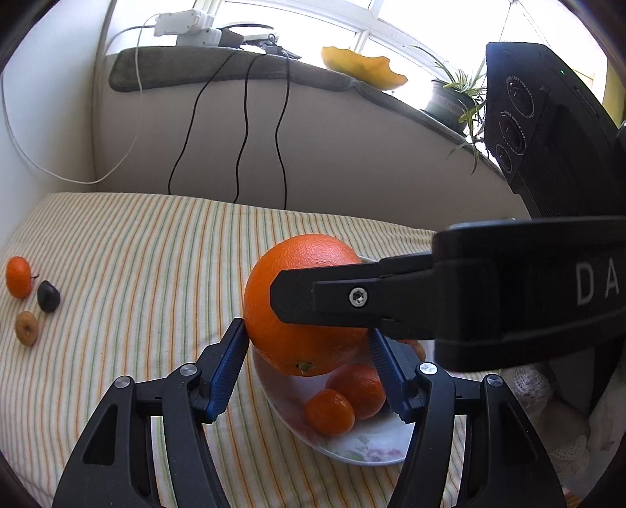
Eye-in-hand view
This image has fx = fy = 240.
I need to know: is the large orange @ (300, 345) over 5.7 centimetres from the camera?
yes
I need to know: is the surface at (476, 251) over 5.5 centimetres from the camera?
no
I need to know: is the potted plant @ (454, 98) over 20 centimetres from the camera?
yes
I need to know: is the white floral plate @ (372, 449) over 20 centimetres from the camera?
no
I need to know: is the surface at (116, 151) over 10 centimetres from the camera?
yes
